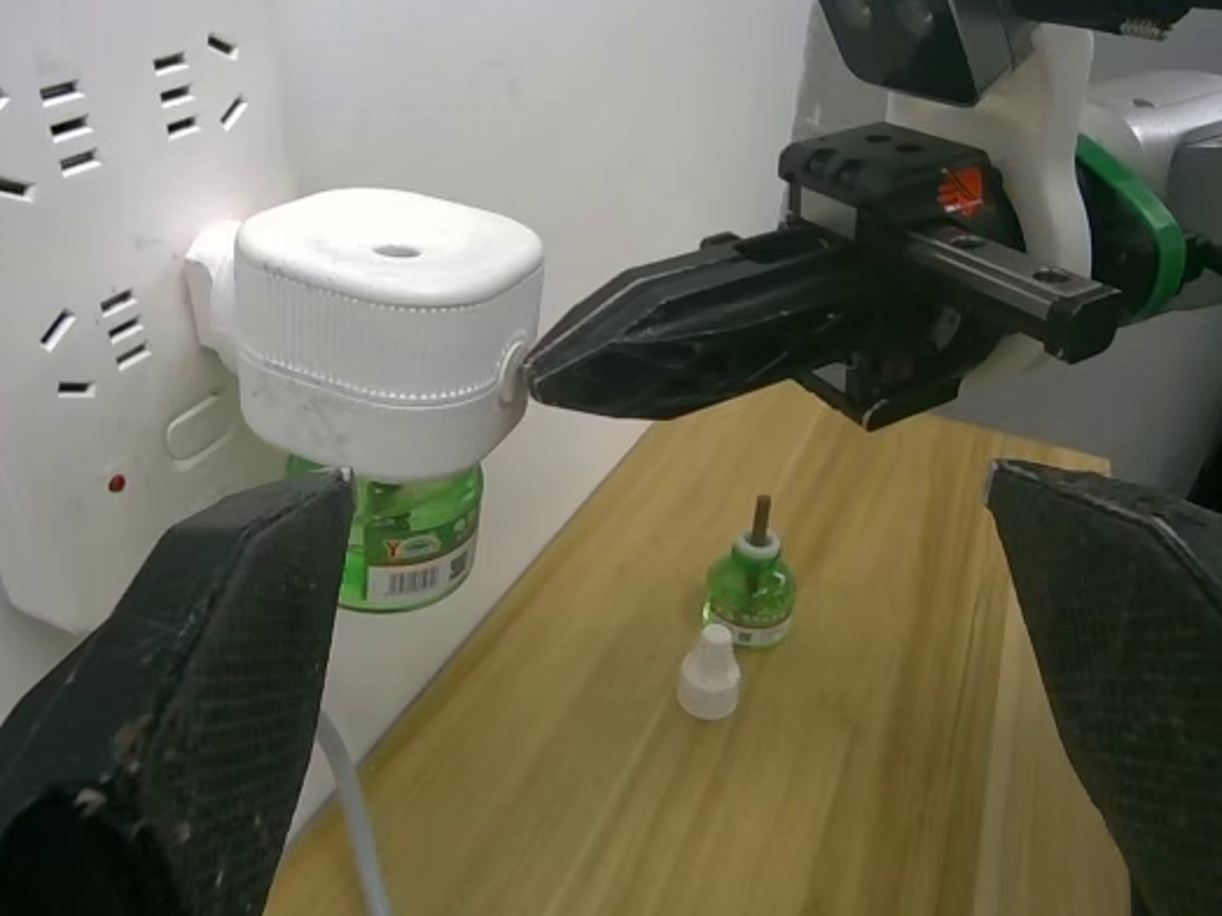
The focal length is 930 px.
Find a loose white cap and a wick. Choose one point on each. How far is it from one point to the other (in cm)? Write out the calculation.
Loose white cap: pixel (706, 674), depth ≈ 40.2 cm
Wick: pixel (760, 519), depth ≈ 42.3 cm
Offset in the image plane ≈ 7.0 cm
Depth offset = 42.3 − 40.2 = 2.1 cm
Distance = √(offset in the image plane² + depth offset²) = √(7.0² + 2.1²) = 7.3 cm
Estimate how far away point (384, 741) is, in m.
0.379
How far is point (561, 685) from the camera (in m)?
0.415
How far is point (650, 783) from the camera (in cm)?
37.4
